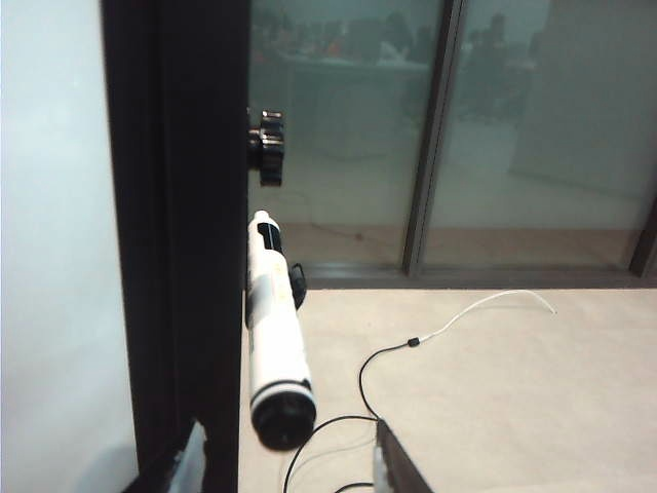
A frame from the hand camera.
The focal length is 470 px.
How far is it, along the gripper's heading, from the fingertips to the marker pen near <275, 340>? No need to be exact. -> ~3 cm
